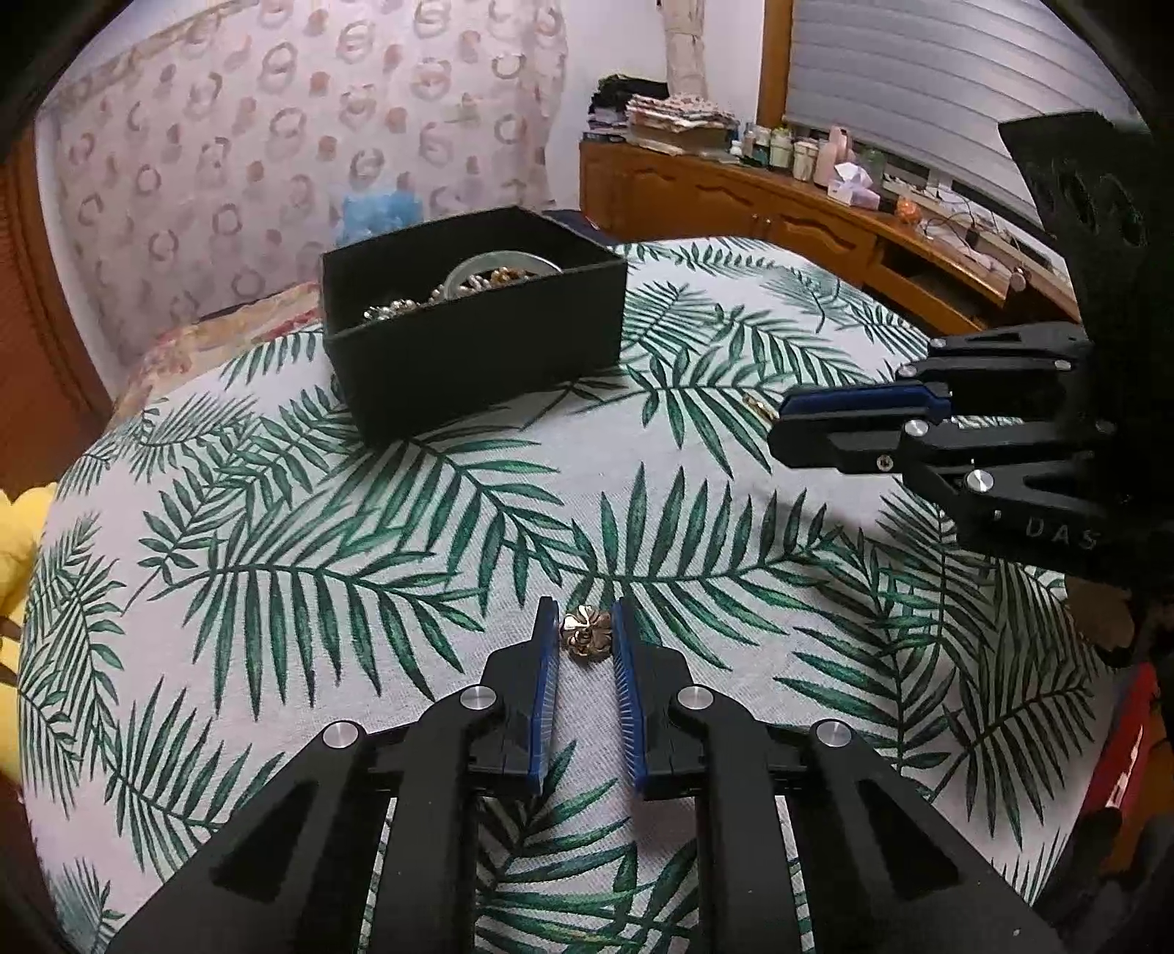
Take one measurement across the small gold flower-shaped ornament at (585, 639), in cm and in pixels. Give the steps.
Actual span: about 1.6 cm
Edges: (585, 605), (585, 660)
Span in pixels = 660 - 605 = 55 px
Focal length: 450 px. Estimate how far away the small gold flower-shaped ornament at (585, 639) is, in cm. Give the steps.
Depth = focal length * actual span / span in pixels = 450 * 1.6 / 55 = 13.1 cm
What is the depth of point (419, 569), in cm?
14.3
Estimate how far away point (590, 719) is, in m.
0.115
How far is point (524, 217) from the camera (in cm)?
23.6
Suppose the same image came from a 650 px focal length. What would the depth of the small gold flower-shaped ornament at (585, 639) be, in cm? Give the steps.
Depth = focal length * actual span / span in pixels = 650 * 1.6 / 55 = 18.9 cm
